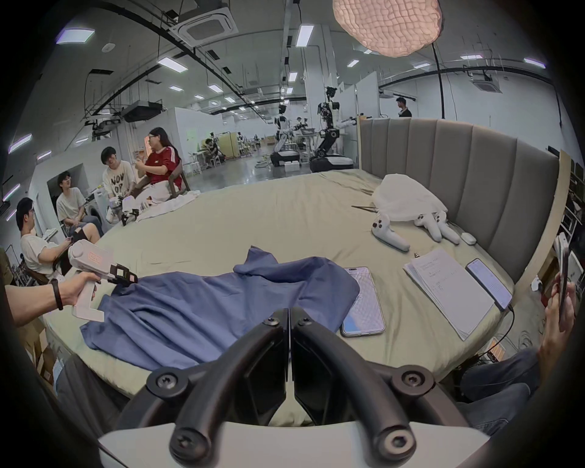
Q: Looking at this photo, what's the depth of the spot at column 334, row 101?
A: I'd say 2131 millimeters.
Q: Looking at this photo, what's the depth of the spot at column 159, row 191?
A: I'd say 1203 millimeters.
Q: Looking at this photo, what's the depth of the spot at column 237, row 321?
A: I'd say 272 millimeters.
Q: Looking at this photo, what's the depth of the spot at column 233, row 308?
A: I'd say 298 millimeters.
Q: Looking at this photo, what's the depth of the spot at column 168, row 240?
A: I'd say 549 millimeters.
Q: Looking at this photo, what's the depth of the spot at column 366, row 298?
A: I'd say 284 millimeters.
